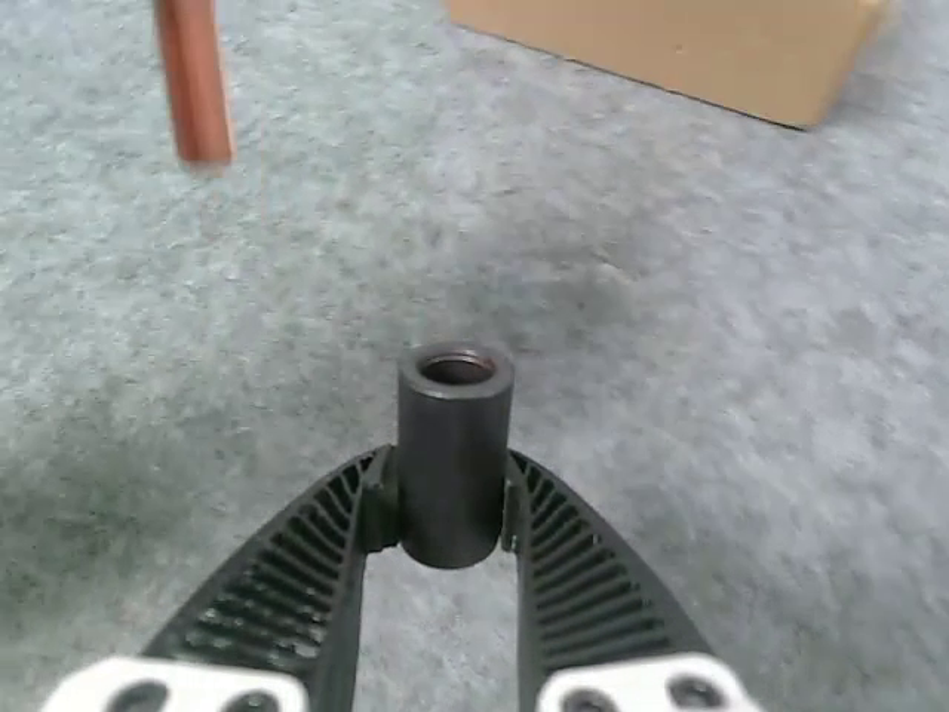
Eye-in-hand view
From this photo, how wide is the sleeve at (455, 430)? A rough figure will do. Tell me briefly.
The width across the sleeve at (455, 430) works out to 2 cm.
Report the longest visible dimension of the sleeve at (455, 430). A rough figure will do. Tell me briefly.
The length of the sleeve at (455, 430) is about 4 cm.
